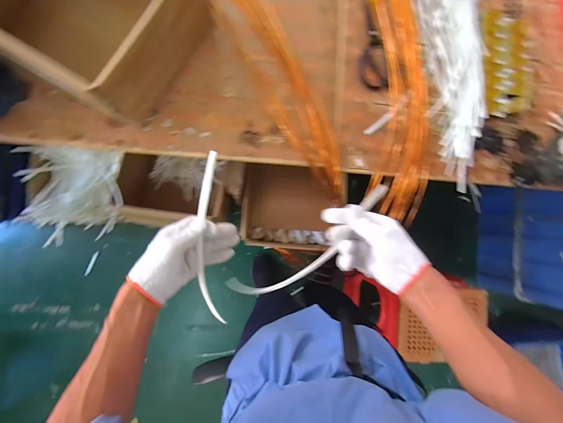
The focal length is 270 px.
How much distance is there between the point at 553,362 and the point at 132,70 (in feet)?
8.907

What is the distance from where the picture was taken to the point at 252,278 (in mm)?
1351

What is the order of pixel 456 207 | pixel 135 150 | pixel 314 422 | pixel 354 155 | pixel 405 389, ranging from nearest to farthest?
1. pixel 314 422
2. pixel 405 389
3. pixel 135 150
4. pixel 354 155
5. pixel 456 207

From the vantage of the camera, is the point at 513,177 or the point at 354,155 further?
the point at 513,177

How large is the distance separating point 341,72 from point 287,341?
593mm

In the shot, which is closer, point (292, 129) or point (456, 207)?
point (292, 129)

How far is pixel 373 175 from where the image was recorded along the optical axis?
65.3 cm

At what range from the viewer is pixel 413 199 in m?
0.690

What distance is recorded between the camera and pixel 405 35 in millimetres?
671

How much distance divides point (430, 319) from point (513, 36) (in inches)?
31.26

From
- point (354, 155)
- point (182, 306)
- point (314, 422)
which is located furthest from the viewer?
point (182, 306)

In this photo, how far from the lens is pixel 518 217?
1.353 meters

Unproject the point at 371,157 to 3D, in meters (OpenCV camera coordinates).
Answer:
(0.216, -0.130, 0.646)

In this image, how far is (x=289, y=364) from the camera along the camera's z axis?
41.4 centimetres

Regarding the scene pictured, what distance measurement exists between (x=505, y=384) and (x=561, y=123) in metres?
0.813

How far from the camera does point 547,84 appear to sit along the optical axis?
818 mm

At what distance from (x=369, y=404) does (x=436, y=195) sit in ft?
5.962

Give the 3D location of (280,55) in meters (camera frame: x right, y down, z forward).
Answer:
(-0.002, -0.355, 0.611)

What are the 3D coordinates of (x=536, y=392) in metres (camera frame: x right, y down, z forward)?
(0.264, 0.187, 0.278)

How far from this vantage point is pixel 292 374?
40.5 centimetres

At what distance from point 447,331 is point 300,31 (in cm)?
65.1

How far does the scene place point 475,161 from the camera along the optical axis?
690 mm

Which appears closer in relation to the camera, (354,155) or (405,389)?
(405,389)
